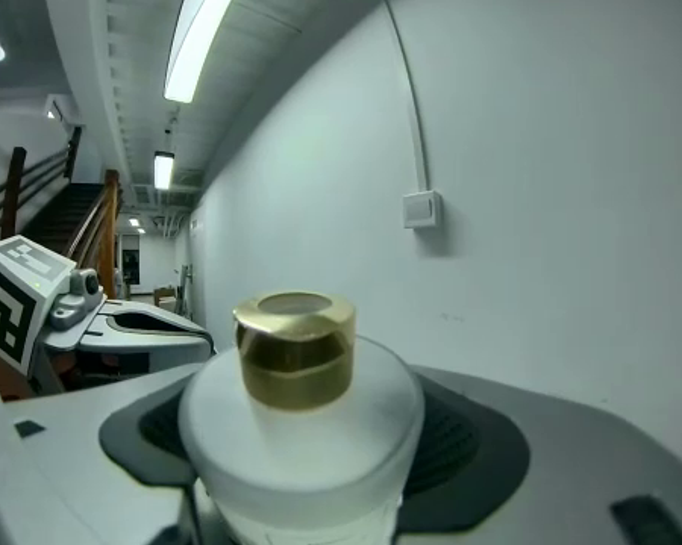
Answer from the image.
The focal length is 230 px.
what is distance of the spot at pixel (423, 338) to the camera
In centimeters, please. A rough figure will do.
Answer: That's 61 cm.
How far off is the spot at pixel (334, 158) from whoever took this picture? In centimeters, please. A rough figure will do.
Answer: Close to 82 cm.
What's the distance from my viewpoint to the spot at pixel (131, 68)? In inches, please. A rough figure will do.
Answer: Close to 32 in.
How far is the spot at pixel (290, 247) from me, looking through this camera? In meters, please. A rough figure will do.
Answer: About 1.08 m from the camera.
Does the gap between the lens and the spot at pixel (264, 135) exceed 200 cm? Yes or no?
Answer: no
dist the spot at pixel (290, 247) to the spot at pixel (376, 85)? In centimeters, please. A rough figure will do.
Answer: Roughly 77 cm in a straight line.
